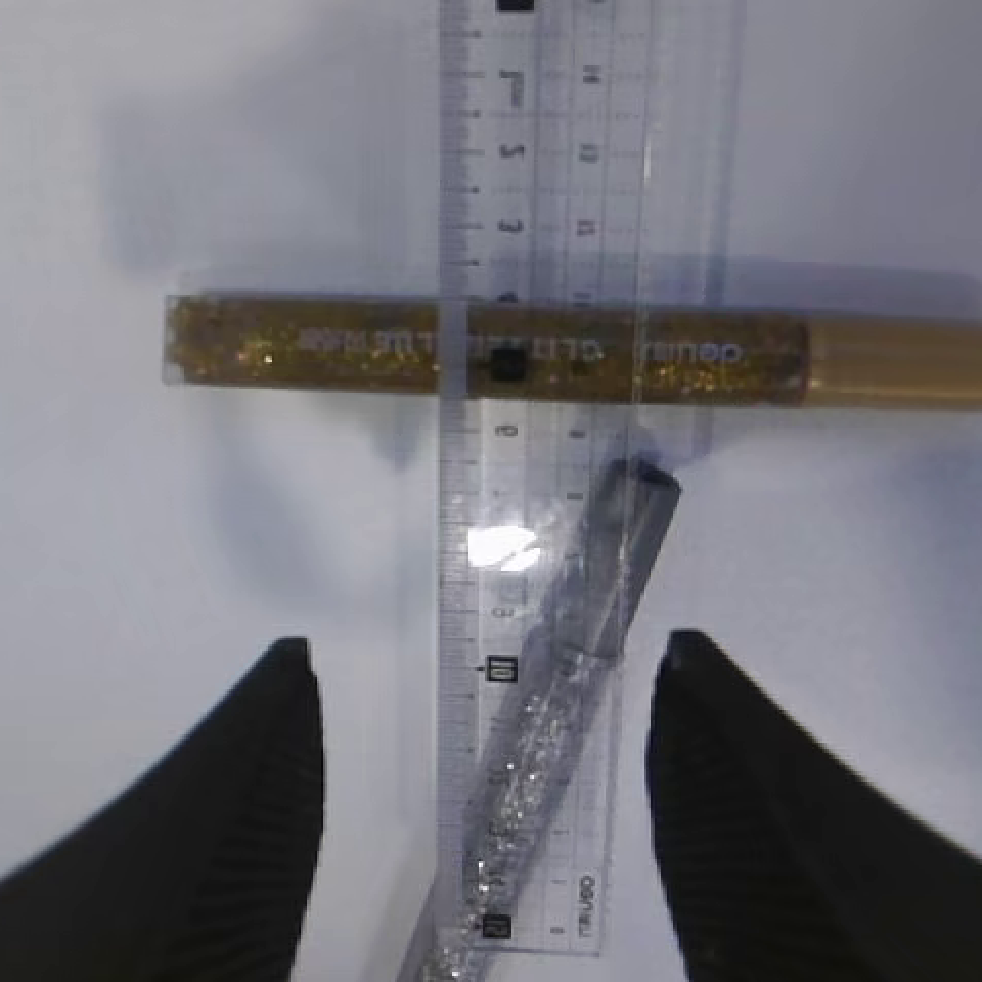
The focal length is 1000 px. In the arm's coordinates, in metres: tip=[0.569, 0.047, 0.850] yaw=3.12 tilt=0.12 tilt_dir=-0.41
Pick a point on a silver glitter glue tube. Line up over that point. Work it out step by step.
Silver glitter glue tube: at (577, 639)
Spot straight below the gripper: (503, 522)
Gap right in the picture ≈ 0.012 m
Gap up in the picture ≈ -0.021 m
Picture right, in the arm's axes = (cos(yaw), sin(yaw)) = (cos(3.12), sin(3.12)) = (-1.000, 0.022)
Picture up, in the arm's axes = (-sin(yaw), cos(yaw)) = (-0.022, -1.000)
Move = gap right × picture right + gap up × picture up = 0.012 × (-1.000, 0.022) + (-0.021) × (-0.022, -1.000) = (-0.012, 0.021) m
New position = tip + move = (0.569, 0.047) + (-0.012, 0.021) = (0.557, 0.068) m
Length of the move = √((-0.012)² + 0.021²) = 0.024 m
Lined up to begin with (within 0.02 m)? 0.024 ≥ 0.02, so no
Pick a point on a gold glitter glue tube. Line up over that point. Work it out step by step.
Gold glitter glue tube: at (655, 356)
Spot straight below the gripper: (503, 522)
Gap right in the picture ≈ 0.022 m
Gap up in the picture ≈ 0.026 m
Picture right, in the arm's axes = (cos(yaw), sin(yaw)) = (cos(3.12), sin(3.12)) = (-1.000, 0.022)
Picture up, in the arm's axes = (-sin(yaw), cos(yaw)) = (-0.022, -1.000)
Move = gap right × picture right + gap up × picture up = 0.022 × (-1.000, 0.022) + 0.026 × (-0.022, -1.000) = (-0.023, -0.026) m
New position = tip + move = (0.569, 0.047) + (-0.023, -0.026) = (0.546, 0.021) m
Length of the move = √((-0.023)² + (-0.026)²) = 0.035 m
Lined up to begin with (within 0.02 m)? 0.035 ≥ 0.02, so no
